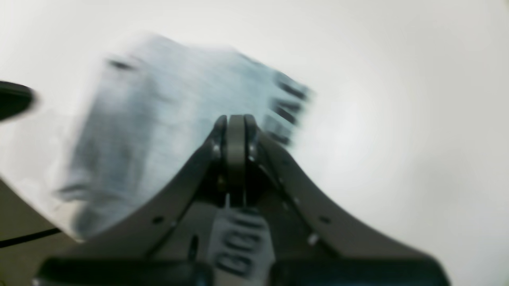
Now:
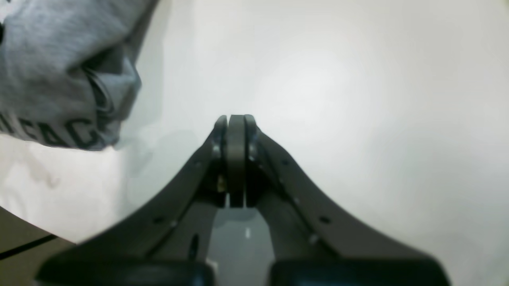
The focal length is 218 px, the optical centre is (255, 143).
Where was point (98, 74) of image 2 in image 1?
moved
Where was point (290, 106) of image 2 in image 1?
[353, 201]
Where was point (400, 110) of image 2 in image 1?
[458, 231]
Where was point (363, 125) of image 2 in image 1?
[420, 236]
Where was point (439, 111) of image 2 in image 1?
[494, 241]
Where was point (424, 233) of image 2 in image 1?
out of view
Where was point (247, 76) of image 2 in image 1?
[318, 164]
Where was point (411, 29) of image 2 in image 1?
[482, 162]
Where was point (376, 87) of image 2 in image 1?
[439, 205]
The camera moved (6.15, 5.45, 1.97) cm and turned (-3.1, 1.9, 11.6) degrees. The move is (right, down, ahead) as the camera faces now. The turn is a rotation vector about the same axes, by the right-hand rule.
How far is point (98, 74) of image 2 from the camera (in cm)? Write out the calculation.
Same point in image 1: it moved, so can't triangulate
Estimated depth ≈ 16.9 cm
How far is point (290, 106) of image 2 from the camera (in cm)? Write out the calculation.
Same point in image 1: (353, 201)
Lens distortion: small
Corrected for the turn = (353, 201) rotated by (3.1, -1.9, -11.6) degrees = (352, 168)
Parallax in x = 352 − 290 = 62 px
Pixels from centre = 352 − 255 = 97 px
Depth = (focal length × move right − pixels from centre × move ahead) / parallax = (218 × 6.15 − 97 × 1.97) / 62 = (1340.7 − 191.09) / 62 = 1149.61 / 62 = 18.5 cm
